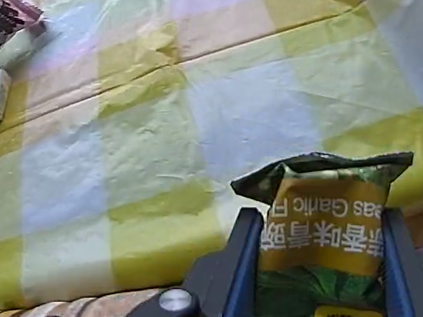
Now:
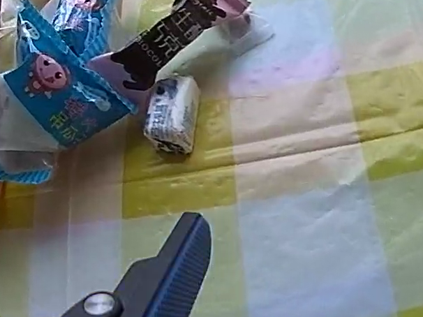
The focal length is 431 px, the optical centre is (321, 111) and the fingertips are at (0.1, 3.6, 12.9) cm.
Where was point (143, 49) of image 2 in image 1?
out of view
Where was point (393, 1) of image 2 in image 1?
out of view
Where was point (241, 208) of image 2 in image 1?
[23, 150]
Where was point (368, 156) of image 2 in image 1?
[101, 103]
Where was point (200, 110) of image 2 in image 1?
[10, 91]
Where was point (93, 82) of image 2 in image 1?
out of view
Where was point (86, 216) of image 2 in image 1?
out of view
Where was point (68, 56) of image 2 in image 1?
out of view
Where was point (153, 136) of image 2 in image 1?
out of view
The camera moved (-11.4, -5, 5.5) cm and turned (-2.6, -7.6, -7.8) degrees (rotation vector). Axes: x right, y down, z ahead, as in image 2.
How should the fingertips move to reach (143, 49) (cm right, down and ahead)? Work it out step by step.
Same point in image 1: out of view, so can't triangulate
Depth: about 18.4 cm
Right of the camera: about -8.2 cm
Down from the camera: about -2.8 cm
Offset = (right, down, depth) - fingertips = (-8.2, -2.8, 18.4) - (0.1, 3.6, 12.9) = (-8.3, -6.4, 5.5) cm
Between the fingers? no
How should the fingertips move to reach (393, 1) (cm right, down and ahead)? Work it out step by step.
Same point in image 1: out of view, so can't triangulate
Depth: about 22.9 cm
Right of the camera: about 3.9 cm
Down from the camera: about -6.0 cm
Offset = (right, down, depth) - fingertips = (3.9, -6.0, 22.9) - (0.1, 3.6, 12.9) = (3.8, -9.6, 10.0) cm
Between the fingers? no
